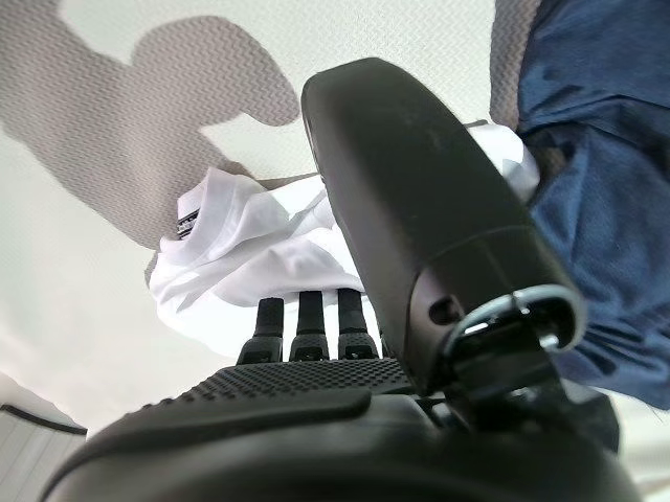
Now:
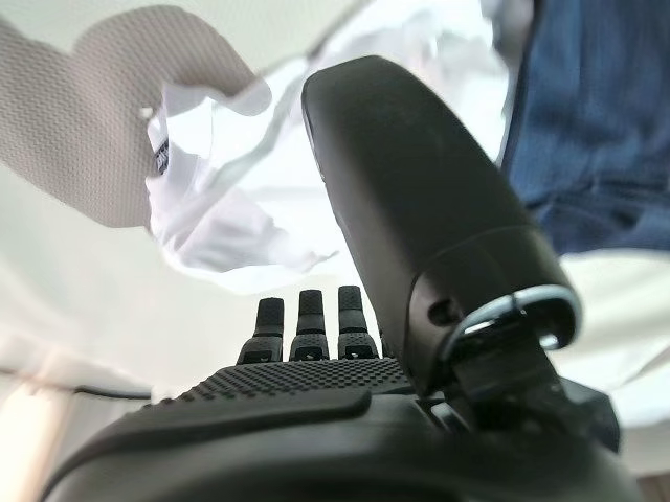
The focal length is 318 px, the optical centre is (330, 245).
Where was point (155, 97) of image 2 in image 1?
[197, 176]
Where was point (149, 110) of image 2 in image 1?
[186, 183]
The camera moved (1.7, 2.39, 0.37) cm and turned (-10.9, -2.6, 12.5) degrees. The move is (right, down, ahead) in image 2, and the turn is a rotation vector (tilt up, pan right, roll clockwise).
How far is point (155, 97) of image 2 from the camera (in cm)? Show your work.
In image 1: (197, 176)
Lens distortion: small
Corrected for the turn = (197, 176) rotated by (10.9, 2.6, -12.5) degrees = (188, 142)
Shift in y = 142 - 97 = 45 px
Pixels from centre = 142 - 245 = -103 px
Depth = (focal length × move down - pixels from centre × move ahead) / shift = (318 × 2.39 - (-103) × 0.37) / 45 = (760.02 - (-38.11)) / 45 = 798.13 / 45 = 17.7 cm
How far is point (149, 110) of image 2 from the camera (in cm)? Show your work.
In image 1: (186, 183)
Lens distortion: small
Corrected for the turn = (186, 183) rotated by (10.9, 2.6, -12.5) degrees = (180, 152)
Shift in y = 152 - 110 = 42 px
Pixels from centre = 152 - 245 = -93 px
Depth = (focal length × move down - pixels from centre × move ahead) / shift = (318 × 2.39 - (-93) × 0.37) / 42 = (760.02 - (-34.41)) / 42 = 794.43 / 42 = 18.9 cm
